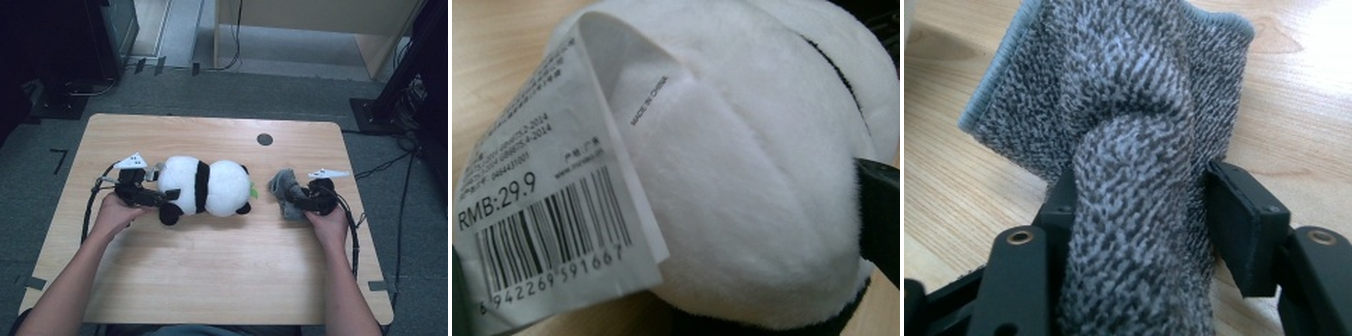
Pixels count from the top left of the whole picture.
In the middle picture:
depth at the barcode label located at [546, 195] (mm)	74
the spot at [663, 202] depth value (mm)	70
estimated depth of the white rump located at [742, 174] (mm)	74
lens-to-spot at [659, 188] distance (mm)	69
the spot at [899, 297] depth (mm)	202
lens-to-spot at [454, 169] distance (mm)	167
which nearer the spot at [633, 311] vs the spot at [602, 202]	spot at [602, 202]
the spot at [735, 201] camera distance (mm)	74
